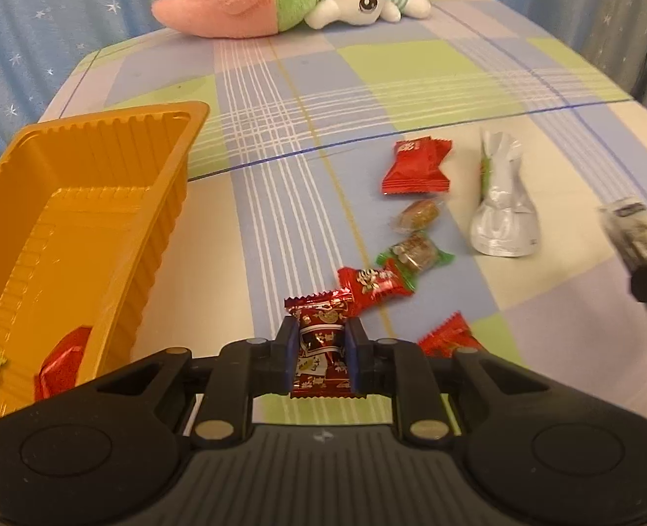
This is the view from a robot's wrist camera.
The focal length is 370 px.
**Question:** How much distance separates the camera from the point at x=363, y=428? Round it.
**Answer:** About 6 cm from the camera.

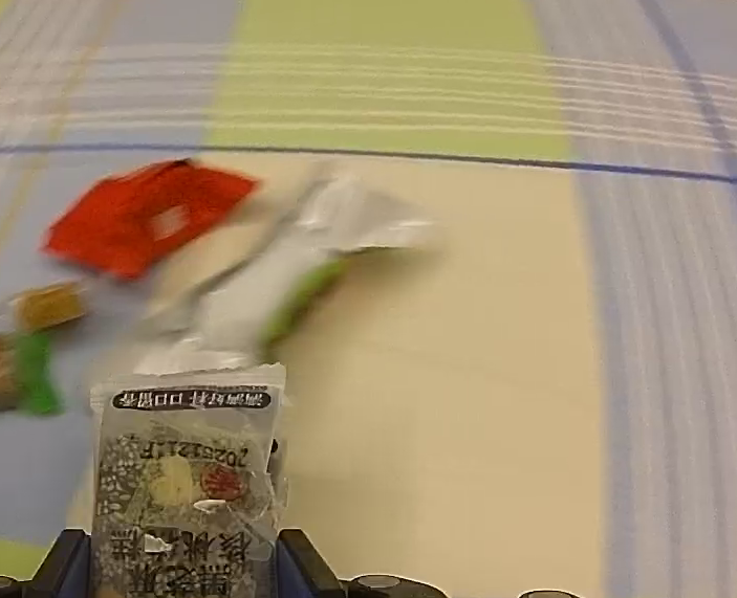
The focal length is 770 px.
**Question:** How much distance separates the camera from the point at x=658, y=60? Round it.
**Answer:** About 36 cm from the camera.

